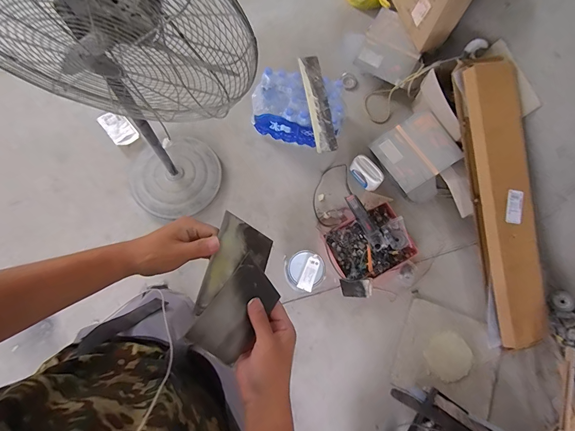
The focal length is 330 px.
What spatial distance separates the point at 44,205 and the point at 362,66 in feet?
5.246

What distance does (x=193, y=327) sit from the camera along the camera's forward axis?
41.0 cm

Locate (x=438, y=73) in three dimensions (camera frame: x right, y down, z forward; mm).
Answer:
(646, -604, 1423)

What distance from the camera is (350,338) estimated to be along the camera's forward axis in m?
1.357

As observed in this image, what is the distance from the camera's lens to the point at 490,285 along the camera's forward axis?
1.353 meters

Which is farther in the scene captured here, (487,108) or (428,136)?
(428,136)

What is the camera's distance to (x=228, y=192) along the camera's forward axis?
149.5 cm

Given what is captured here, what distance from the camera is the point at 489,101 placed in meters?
1.275

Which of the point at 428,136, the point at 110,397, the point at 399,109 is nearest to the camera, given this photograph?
the point at 110,397

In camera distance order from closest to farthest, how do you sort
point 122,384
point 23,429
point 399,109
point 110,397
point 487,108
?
point 23,429 → point 110,397 → point 122,384 → point 487,108 → point 399,109

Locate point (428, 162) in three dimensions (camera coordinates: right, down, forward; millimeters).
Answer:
(584, -218, 1377)

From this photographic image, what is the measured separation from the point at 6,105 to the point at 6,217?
1.673 ft

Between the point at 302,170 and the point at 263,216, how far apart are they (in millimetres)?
279

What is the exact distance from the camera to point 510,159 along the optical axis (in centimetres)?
130.2

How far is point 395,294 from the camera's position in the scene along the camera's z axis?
1402 mm

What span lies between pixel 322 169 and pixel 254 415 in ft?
4.030

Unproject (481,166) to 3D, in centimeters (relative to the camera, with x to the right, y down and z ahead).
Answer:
(75.6, -19.0, 130.0)

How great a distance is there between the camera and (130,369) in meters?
0.450

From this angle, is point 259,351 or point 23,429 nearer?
point 23,429

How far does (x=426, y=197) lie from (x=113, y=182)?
4.511 ft

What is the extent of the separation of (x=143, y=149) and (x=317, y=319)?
1064 millimetres

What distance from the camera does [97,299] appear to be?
54.46 inches

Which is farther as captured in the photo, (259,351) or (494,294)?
(494,294)
